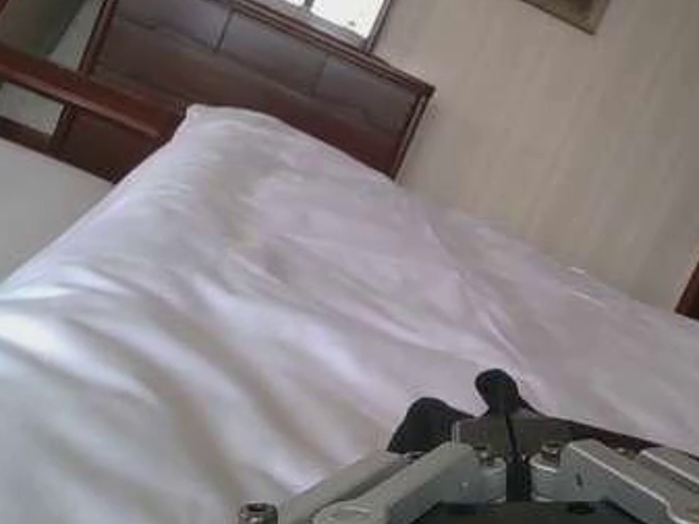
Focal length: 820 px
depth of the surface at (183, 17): 2.90 m
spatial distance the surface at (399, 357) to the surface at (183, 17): 2.64 m
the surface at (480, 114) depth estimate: 3.53 m
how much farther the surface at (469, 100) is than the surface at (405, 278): 2.78 m
